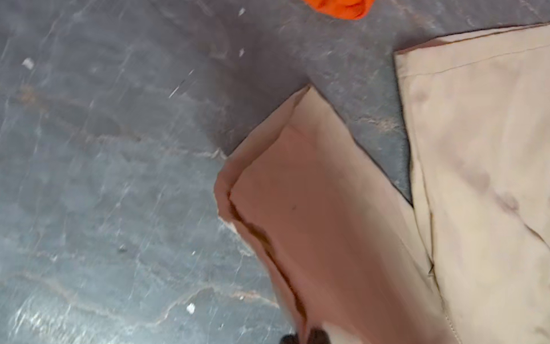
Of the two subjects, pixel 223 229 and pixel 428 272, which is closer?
pixel 223 229

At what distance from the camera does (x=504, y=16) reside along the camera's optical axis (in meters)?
0.380

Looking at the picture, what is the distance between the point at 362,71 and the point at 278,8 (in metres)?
0.090

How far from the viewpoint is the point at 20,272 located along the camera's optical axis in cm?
26.0

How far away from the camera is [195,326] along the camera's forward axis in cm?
30.1

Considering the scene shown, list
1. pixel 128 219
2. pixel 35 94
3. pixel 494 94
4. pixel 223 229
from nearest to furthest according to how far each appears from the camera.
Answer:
1. pixel 35 94
2. pixel 128 219
3. pixel 223 229
4. pixel 494 94

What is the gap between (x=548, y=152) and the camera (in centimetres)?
41.6

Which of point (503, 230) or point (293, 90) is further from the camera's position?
point (503, 230)

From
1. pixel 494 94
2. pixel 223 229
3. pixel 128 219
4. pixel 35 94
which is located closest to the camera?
pixel 35 94

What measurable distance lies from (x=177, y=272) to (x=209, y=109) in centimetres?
11.3

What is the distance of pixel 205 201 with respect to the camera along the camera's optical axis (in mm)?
293

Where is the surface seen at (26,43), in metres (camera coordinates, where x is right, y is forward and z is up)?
(-0.153, 0.246, 0.076)

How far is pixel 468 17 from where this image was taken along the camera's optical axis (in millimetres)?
363

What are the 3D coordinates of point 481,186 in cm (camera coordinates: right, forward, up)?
(21.7, 38.8, -1.4)

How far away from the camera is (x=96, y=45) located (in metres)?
0.259

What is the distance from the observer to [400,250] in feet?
1.128

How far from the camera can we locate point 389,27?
33.3 cm

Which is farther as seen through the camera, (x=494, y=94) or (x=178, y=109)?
(x=494, y=94)

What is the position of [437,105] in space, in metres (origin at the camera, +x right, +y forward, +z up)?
(0.159, 0.358, 0.060)

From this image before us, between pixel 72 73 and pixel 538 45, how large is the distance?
0.455m

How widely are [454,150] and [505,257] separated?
129 mm

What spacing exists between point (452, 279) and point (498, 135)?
0.148 m

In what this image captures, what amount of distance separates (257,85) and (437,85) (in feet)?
0.592
